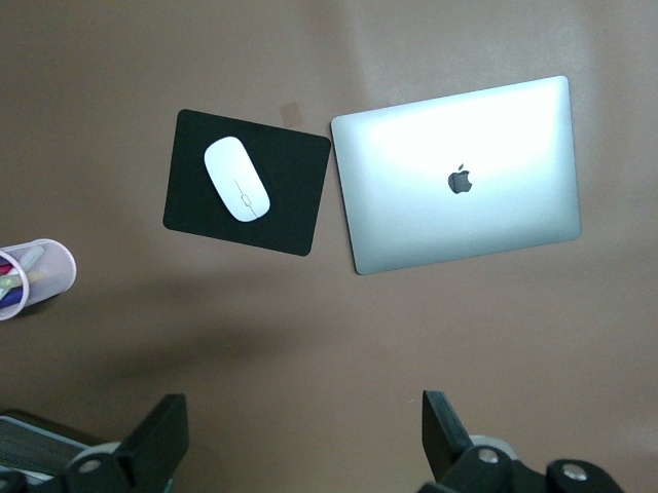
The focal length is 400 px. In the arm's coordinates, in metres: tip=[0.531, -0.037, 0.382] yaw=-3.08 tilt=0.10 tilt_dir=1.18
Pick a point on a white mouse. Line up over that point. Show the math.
White mouse: pixel (243, 194)
Where the gripper would land: (337, 245)
Error right in the image ~ -0.120 m
Error up in the image ~ 0.073 m
Image right, in the arm's axes = (cos(yaw), sin(yaw)) = (cos(-3.08), sin(-3.08)) = (-0.998, -0.062)
Image up, in the arm's axes = (-sin(yaw), cos(yaw)) = (0.062, -0.998)
Move = error right * image right + error up * image up = -0.120 * (-0.998, -0.062) + 0.073 * (0.062, -0.998) = (0.124, -0.065) m
Target = tip + move = (0.531, -0.037) + (0.124, -0.065) = (0.655, -0.102) m
Length of the move = sqrt(0.124**2 + (-0.065)**2) = 0.140 m
Already lined up (within 0.02 m)? 0.140 >= 0.02, so no
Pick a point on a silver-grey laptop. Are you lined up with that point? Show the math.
Silver-grey laptop: pixel (463, 175)
Where the gripper would land: (337, 245)
Error right in the image ~ 0.166 m
Error up in the image ~ 0.091 m
Image right, in the arm's axes = (cos(yaw), sin(yaw)) = (cos(-3.08), sin(-3.08)) = (-0.998, -0.062)
Image up, in the arm's axes = (-sin(yaw), cos(yaw)) = (0.062, -0.998)
Move = error right * image right + error up * image up = 0.166 * (-0.998, -0.062) + 0.091 * (0.062, -0.998) = (-0.160, -0.101) m
Target = tip + move = (0.531, -0.037) + (-0.160, -0.101) = (0.371, -0.138) m
Length of the move = sqrt((-0.160)**2 + (-0.101)**2) = 0.189 m
Lined up (within 0.02 m)? 0.189 >= 0.02, so no
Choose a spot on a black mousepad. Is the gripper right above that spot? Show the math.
Black mousepad: pixel (289, 158)
Where the gripper would land: (337, 245)
Error right in the image ~ -0.061 m
Error up in the image ~ 0.118 m
Image right, in the arm's axes = (cos(yaw), sin(yaw)) = (cos(-3.08), sin(-3.08)) = (-0.998, -0.062)
Image up, in the arm's axes = (-sin(yaw), cos(yaw)) = (0.062, -0.998)
Move = error right * image right + error up * image up = -0.061 * (-0.998, -0.062) + 0.118 * (0.062, -0.998) = (0.068, -0.114) m
Target = tip + move = (0.531, -0.037) + (0.068, -0.114) = (0.599, -0.151) m
Length of the move = sqrt(0.068**2 + (-0.114)**2) = 0.133 m
Lined up (within 0.02 m)? 0.133 >= 0.02, so no
